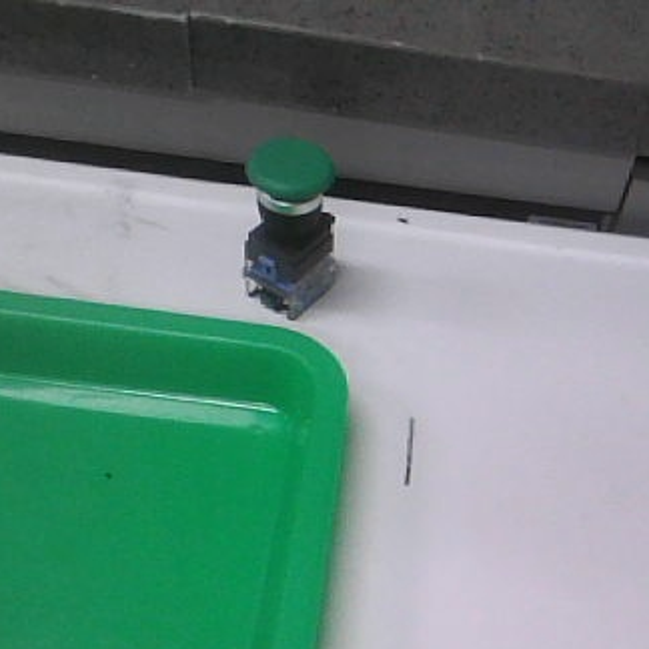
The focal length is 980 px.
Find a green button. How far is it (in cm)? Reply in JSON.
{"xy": [289, 169], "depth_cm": 42.7}
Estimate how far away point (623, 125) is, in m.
0.48
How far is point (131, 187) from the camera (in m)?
0.52
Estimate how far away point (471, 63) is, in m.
0.46
